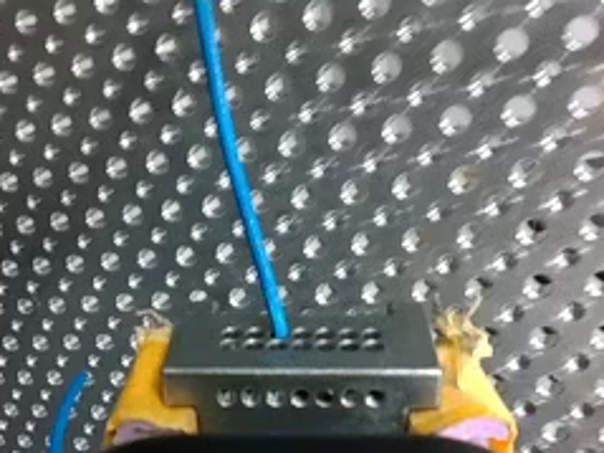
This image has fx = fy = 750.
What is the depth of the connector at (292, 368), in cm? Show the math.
Real size ≈ 4.2 cm
Edge pixels: (165, 368), (438, 368)
Size in pixels = 438 - 165 = 273 px
Distance = focal length · real size / size in pixels = 750 · 4.2 / 273 = 11.5 cm
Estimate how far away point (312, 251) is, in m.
0.293
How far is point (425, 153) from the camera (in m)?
0.258
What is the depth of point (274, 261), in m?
0.301
